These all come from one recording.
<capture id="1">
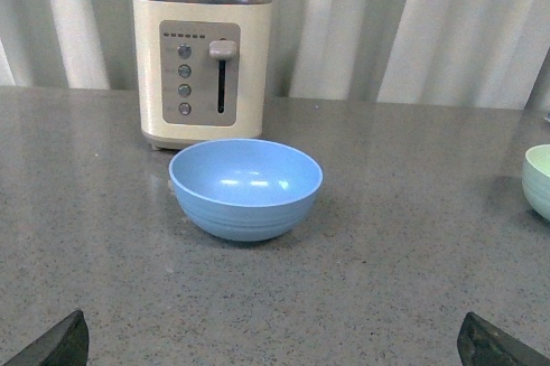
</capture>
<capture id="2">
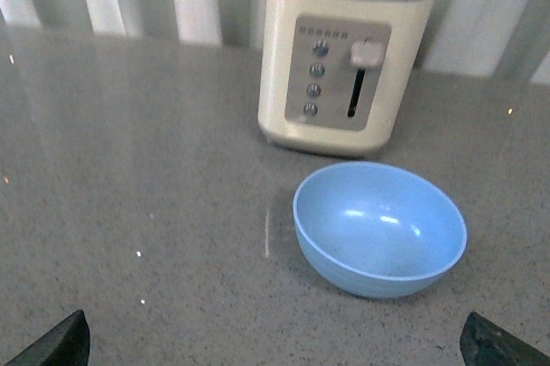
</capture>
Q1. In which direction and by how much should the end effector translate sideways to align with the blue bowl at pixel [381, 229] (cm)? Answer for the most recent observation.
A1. 13.0 cm right, more or less.

